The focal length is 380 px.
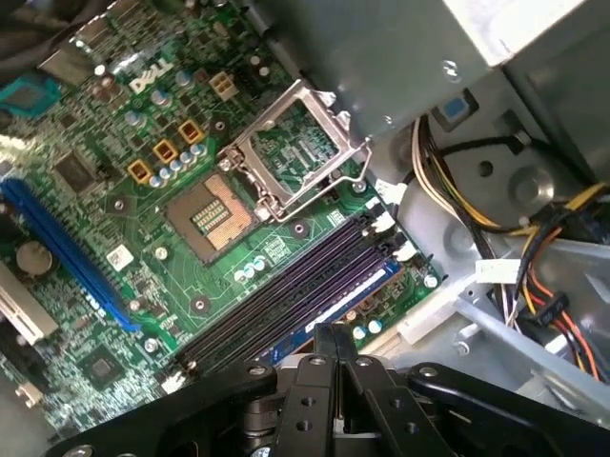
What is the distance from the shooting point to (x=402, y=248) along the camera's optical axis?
20.9 cm

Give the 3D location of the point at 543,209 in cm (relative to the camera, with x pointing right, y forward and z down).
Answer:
(14.1, 22.2, -1.4)

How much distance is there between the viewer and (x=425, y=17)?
8.7cm

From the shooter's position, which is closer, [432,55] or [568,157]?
[432,55]

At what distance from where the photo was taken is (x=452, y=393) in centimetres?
9.9

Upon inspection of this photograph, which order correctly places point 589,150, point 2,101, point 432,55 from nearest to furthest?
point 432,55 < point 2,101 < point 589,150

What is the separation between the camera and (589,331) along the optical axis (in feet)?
0.700

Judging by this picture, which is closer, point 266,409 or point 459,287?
point 266,409

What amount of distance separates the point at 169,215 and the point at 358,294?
0.116m

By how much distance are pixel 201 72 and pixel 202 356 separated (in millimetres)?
162

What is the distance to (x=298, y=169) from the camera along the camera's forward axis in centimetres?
21.9

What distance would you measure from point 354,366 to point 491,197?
0.550 ft

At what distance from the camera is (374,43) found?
0.118 meters

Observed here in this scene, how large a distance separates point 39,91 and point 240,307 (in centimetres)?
15.8

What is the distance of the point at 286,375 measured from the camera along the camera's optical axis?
115 mm

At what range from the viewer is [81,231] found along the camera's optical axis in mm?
218

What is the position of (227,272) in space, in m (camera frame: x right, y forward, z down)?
(-0.046, 0.223, 0.024)
